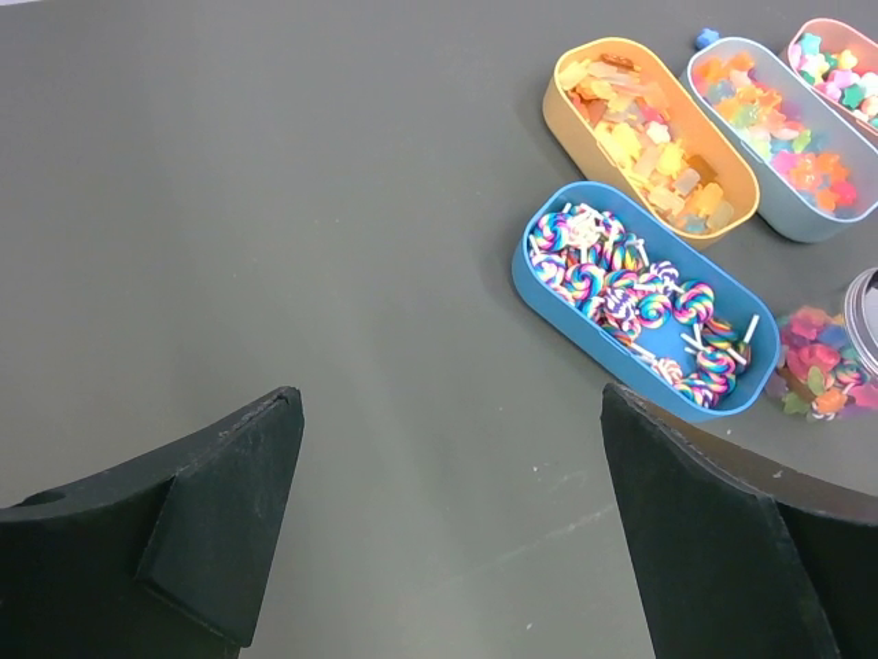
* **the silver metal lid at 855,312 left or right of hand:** right
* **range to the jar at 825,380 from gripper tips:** 33.1 centimeters
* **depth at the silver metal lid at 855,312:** 32.1 centimeters
